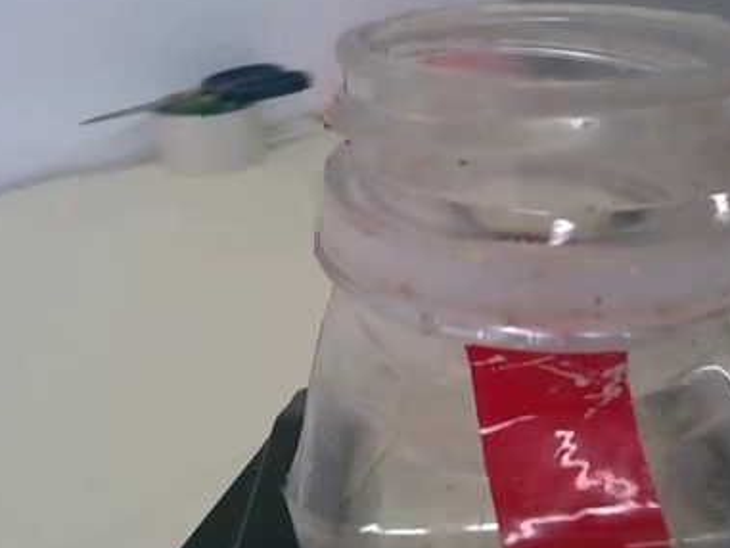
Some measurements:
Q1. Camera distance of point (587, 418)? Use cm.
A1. 6.1 centimetres

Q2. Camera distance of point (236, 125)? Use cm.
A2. 61.1 centimetres

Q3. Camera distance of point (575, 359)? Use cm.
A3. 6.4 centimetres

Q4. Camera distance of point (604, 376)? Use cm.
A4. 6.3 centimetres

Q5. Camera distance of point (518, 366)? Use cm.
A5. 6.4 centimetres

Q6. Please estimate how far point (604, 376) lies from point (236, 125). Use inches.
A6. 22.6 inches

